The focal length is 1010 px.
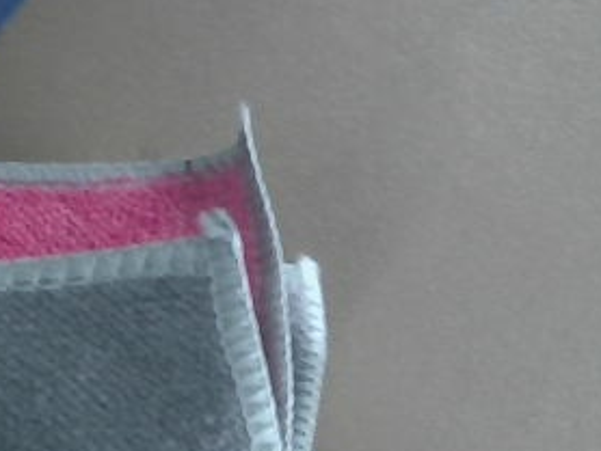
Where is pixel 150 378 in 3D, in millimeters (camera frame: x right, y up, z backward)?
(-24, -25, -160)

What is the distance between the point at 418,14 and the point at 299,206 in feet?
0.16

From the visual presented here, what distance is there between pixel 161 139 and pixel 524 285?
8.7 centimetres

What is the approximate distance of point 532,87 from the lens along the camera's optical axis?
232mm

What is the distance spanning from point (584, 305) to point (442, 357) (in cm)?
3.6

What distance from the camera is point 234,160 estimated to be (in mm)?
205

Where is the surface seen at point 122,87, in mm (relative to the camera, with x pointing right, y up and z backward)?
(-36, 28, -203)

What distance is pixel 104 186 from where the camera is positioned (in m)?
0.19

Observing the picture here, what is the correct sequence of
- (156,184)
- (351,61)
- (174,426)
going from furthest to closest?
1. (351,61)
2. (156,184)
3. (174,426)

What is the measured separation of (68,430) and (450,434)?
3.82 inches

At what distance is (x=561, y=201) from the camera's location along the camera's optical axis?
0.23m

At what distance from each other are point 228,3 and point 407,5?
0.04 meters

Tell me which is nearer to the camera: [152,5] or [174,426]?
[174,426]

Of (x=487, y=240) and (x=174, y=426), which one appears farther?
(x=487, y=240)

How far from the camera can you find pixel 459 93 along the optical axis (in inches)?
8.93

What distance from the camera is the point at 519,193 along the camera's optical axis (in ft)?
0.76

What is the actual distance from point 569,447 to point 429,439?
34 mm

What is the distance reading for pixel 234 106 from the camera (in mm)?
211

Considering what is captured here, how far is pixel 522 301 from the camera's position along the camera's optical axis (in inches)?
9.05

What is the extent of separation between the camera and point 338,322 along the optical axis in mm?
216

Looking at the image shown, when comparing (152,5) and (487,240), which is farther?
(487,240)

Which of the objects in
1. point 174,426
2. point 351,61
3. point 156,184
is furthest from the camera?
point 351,61

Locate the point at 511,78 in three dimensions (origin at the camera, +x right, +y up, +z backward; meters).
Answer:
(0.046, 0.032, -0.231)
